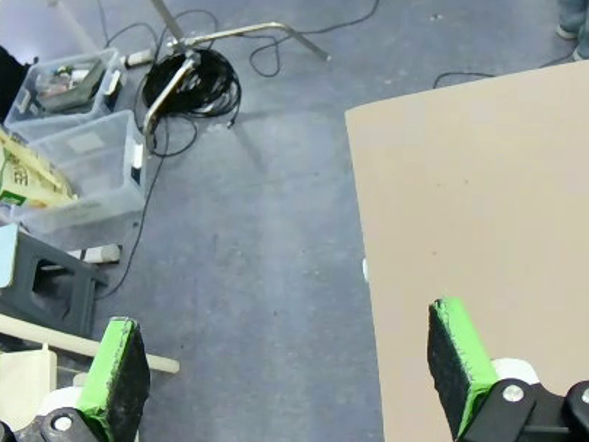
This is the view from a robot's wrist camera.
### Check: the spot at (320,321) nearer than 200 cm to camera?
yes

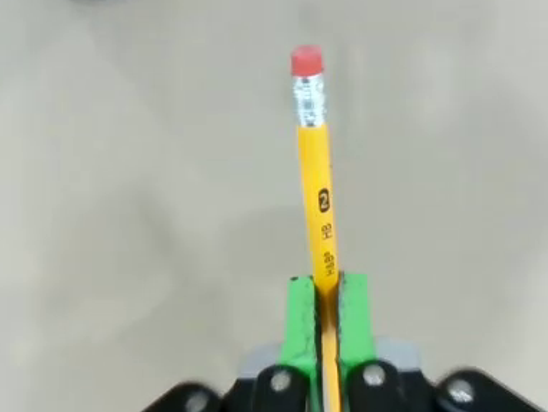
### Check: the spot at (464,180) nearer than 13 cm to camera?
no

